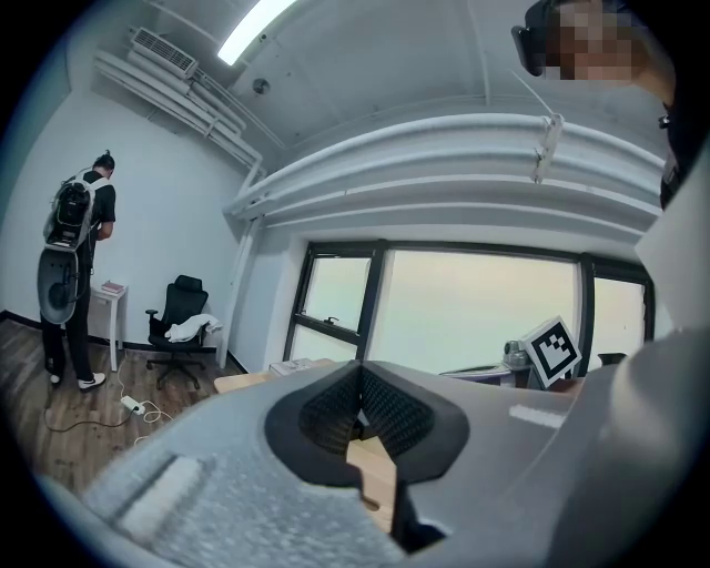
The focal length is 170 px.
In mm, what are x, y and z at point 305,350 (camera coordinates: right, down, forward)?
(-575, 757, 1722)

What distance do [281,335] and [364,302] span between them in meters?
1.035

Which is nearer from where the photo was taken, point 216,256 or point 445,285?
point 445,285

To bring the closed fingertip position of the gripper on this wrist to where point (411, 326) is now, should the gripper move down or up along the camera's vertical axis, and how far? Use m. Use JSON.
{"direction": "down", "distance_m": 0.309}

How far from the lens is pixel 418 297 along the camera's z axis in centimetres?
129.2

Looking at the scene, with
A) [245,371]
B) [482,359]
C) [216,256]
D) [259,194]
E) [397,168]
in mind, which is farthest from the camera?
[216,256]

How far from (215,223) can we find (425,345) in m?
2.812

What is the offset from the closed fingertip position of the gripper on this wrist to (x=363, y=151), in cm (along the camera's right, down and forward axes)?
(2.1, -75.2, 65.7)

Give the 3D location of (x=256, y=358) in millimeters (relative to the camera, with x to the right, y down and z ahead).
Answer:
(-1127, 867, 1606)

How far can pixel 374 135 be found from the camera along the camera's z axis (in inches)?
27.36

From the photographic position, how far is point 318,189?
118.3 centimetres

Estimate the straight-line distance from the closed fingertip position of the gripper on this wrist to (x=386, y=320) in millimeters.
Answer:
1327

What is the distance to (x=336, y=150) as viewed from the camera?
2.687ft

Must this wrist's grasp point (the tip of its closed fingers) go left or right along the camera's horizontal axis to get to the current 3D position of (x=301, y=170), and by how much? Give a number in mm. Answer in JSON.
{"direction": "left", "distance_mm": 396}

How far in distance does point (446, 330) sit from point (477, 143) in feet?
3.946

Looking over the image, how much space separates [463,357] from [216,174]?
3.407 metres

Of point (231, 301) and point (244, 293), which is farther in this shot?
point (244, 293)

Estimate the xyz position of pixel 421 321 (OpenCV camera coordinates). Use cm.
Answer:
(49.3, 31.2, 124.6)

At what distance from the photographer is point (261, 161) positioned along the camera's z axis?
69.57 inches

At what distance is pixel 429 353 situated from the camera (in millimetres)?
1156

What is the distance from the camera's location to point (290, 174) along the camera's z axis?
1059 mm

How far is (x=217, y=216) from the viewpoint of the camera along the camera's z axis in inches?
70.94

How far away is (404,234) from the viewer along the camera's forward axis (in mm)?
1262

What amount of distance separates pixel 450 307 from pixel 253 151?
111.25 inches

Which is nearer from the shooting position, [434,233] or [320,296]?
[434,233]

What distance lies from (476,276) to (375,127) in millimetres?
1755

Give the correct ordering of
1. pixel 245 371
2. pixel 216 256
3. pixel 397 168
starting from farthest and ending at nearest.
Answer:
pixel 216 256, pixel 245 371, pixel 397 168
